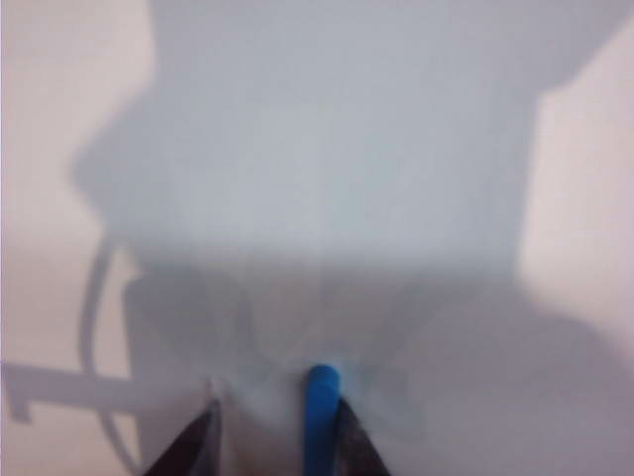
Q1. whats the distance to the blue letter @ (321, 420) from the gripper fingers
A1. The blue letter @ (321, 420) lies roughly 0.5 in from the fingertips.

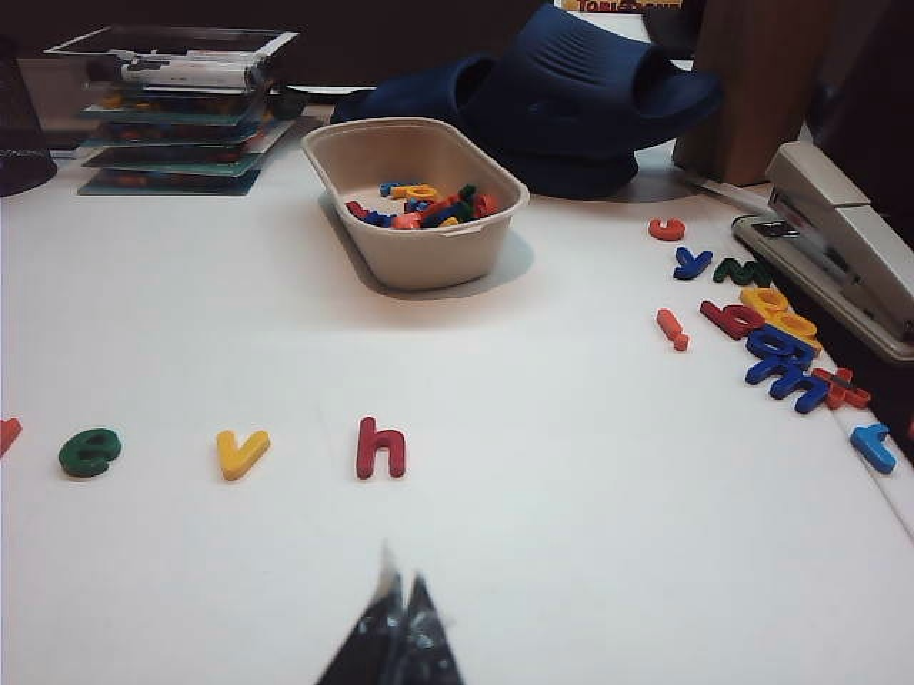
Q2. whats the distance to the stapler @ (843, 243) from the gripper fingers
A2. The stapler @ (843, 243) lies roughly 13.9 in from the fingertips.

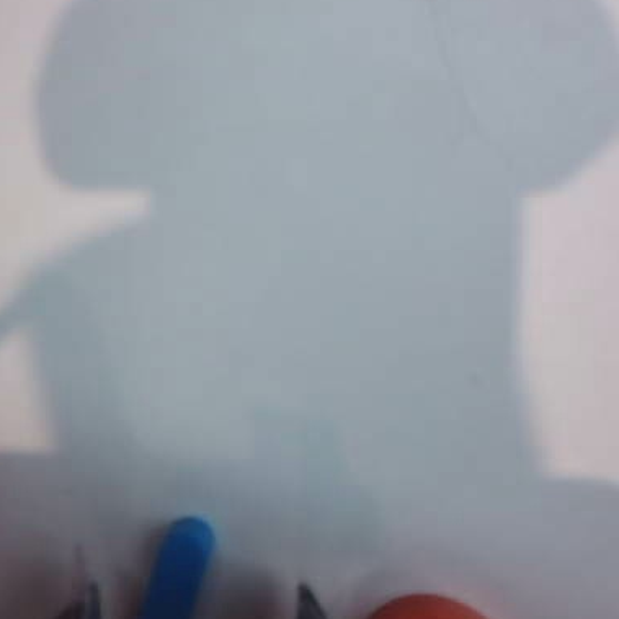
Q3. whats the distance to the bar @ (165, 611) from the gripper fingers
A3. The bar @ (165, 611) lies roughly 0.5 in from the fingertips.

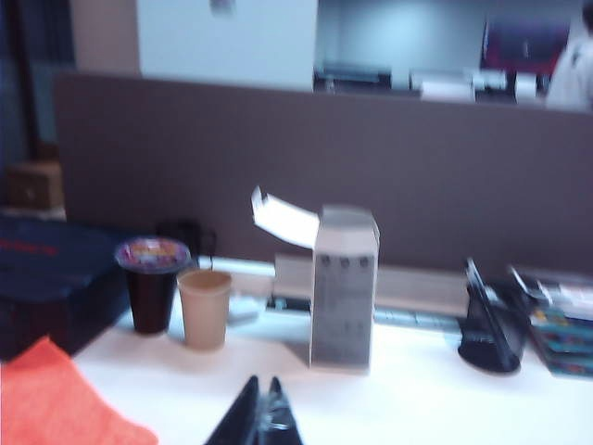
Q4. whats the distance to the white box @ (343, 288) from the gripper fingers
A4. The white box @ (343, 288) lies roughly 16.8 in from the fingertips.

